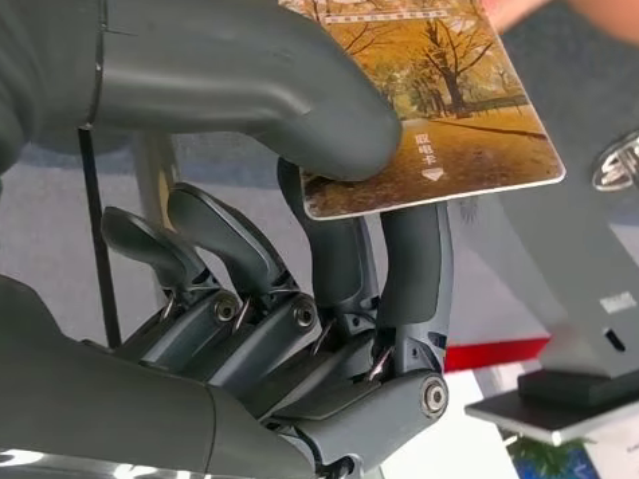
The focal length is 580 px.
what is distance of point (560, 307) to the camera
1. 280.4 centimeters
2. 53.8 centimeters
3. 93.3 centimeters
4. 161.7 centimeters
3
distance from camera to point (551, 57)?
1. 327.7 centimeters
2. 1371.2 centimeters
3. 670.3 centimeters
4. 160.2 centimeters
4
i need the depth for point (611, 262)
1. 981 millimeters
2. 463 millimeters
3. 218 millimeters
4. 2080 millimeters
1
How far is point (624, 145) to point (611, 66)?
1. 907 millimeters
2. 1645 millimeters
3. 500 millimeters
3
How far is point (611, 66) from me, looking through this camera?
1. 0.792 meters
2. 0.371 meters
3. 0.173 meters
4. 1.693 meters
4
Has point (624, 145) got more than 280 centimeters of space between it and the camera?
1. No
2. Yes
1
